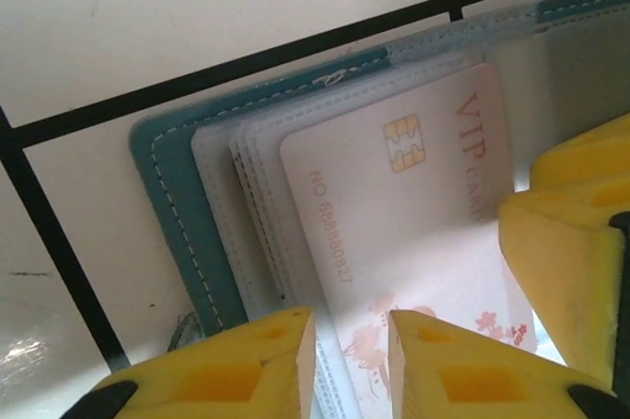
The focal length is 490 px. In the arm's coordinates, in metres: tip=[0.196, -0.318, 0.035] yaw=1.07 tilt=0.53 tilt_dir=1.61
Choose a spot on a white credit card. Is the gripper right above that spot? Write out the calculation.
White credit card: at (409, 213)
Going straight down, the gripper lands at: (324, 301)
Error right in the image ≈ 0.021 m
Error up in the image ≈ 0.017 m
Image right, in the arm's axes = (cos(yaw), sin(yaw)) = (cos(1.07), sin(1.07)) = (0.480, 0.877)
Image up, in the arm's axes = (-sin(yaw), cos(yaw)) = (-0.877, 0.480)
Move = error right × image right + error up × image up = 0.021 × (0.480, 0.877) + 0.017 × (-0.877, 0.480) = (-0.005, 0.027) m
Goal = tip + move = (0.196, -0.318) + (-0.005, 0.027) = (0.191, -0.291) m
Distance to move = √((-0.005)² + 0.027²) = 0.027 m
Lined up (within 0.02 m)? 0.027 ≥ 0.02, so no
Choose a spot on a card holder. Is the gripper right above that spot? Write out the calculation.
Card holder: at (173, 190)
Going straight down, the gripper lands at: (324, 301)
Error right in the image ≈ -0.028 m
Error up in the image ≈ 0.026 m
Image right, in the arm's axes = (cos(yaw), sin(yaw)) = (cos(1.07), sin(1.07)) = (0.480, 0.877)
Image up, in the arm's axes = (-sin(yaw), cos(yaw)) = (-0.877, 0.480)
Move = error right × image right + error up × image up = -0.028 × (0.480, 0.877) + 0.026 × (-0.877, 0.480) = (-0.036, -0.012) m
Goal = tip + move = (0.196, -0.318) + (-0.036, -0.012) = (0.160, -0.330) m
Distance to move = √((-0.036)² + (-0.012)²) = 0.038 m
Lined up (within 0.02 m)? 0.038 ≥ 0.02, so no
